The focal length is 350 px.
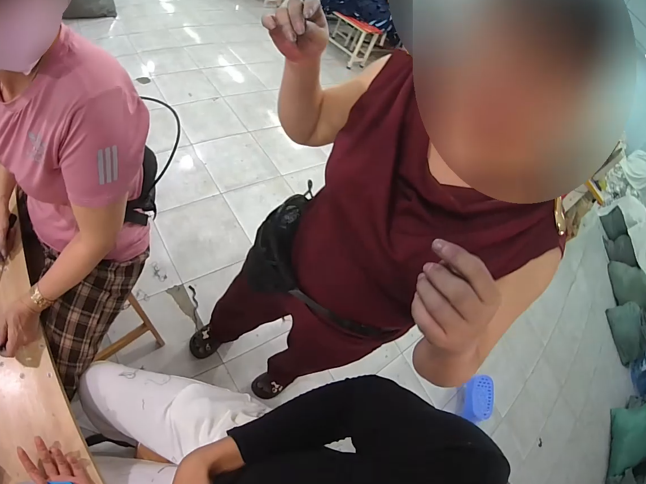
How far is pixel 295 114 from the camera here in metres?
0.56

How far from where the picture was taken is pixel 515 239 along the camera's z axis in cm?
38.4

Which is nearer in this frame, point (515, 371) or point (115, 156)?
point (115, 156)

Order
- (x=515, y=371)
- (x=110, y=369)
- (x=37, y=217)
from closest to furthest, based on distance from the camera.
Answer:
(x=37, y=217)
(x=110, y=369)
(x=515, y=371)

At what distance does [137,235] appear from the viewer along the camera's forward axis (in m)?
0.60

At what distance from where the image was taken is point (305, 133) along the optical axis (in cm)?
60.7

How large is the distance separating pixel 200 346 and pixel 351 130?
1.18 metres

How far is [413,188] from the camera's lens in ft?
1.38

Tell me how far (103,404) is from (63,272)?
28.7 centimetres

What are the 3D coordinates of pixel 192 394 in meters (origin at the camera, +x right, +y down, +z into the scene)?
(-0.221, 0.280, 0.551)

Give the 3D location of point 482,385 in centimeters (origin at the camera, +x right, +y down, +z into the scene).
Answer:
(91.9, 78.6, 166.5)

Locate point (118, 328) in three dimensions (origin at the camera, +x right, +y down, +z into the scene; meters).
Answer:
(-0.869, 0.395, 1.290)

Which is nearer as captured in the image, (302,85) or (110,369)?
(302,85)

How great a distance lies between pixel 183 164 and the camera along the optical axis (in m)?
1.88

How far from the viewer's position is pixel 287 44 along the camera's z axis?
0.42m

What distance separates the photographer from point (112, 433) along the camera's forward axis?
0.57 m

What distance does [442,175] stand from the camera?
16.99 inches

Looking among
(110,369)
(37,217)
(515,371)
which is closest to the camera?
(37,217)

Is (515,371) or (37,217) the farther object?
(515,371)

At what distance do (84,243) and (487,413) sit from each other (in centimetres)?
199.9

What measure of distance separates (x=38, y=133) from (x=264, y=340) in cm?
135.5

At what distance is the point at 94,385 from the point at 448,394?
5.833 ft

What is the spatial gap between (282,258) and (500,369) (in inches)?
91.73
